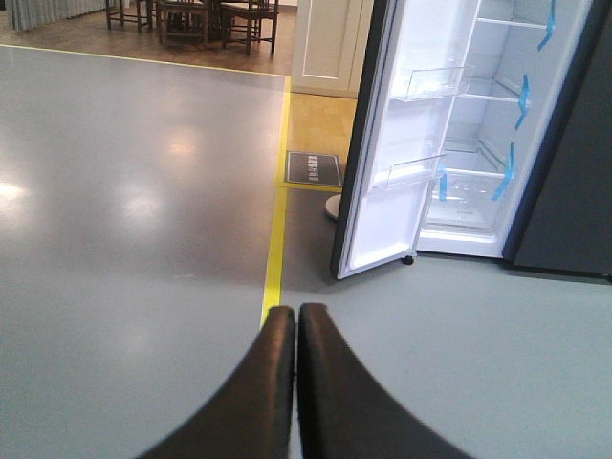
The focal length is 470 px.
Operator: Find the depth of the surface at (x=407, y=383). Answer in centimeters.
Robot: 128.6 cm
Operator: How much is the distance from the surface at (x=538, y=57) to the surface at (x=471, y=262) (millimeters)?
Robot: 781 mm
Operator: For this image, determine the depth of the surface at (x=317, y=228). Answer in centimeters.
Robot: 198.3 cm
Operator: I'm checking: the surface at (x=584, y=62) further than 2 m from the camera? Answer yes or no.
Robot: no
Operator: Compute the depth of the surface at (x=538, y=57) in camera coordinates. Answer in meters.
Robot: 1.659 m
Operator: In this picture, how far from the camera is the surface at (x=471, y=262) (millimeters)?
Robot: 1861 mm
